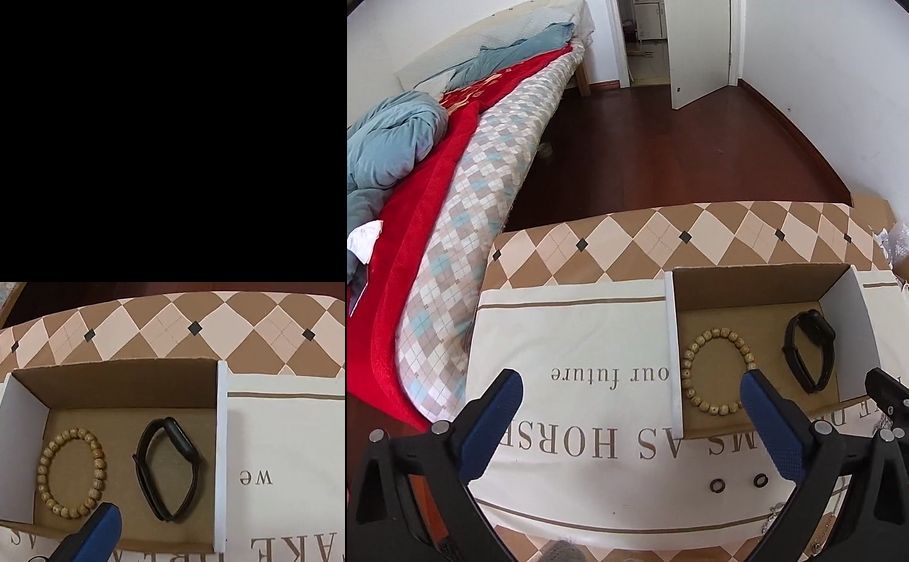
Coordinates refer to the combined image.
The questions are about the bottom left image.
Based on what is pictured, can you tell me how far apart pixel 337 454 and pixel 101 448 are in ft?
0.68

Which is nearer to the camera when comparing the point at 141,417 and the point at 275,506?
the point at 275,506

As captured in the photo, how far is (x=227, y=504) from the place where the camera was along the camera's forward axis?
205 millimetres

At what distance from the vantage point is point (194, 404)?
232mm

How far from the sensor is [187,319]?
280mm

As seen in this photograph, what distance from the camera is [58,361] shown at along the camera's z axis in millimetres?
288

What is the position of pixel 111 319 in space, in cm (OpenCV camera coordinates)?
(-7.5, -11.7, 29.8)

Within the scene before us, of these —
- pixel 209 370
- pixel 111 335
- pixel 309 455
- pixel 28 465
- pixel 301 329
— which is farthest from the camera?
pixel 111 335

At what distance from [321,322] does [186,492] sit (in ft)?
0.76

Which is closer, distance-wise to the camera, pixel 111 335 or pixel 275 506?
pixel 275 506

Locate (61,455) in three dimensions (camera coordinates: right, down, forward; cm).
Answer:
(-10.5, 3.0, 24.2)

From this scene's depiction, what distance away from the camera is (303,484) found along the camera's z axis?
0.20m

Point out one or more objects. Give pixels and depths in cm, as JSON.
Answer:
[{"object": "box", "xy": [222, 454], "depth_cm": 14.9}]

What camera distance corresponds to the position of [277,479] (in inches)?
8.08

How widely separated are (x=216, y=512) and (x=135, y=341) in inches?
8.02

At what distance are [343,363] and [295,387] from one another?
0.07 metres

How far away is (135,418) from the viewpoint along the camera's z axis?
24.5cm

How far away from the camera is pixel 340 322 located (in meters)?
0.25
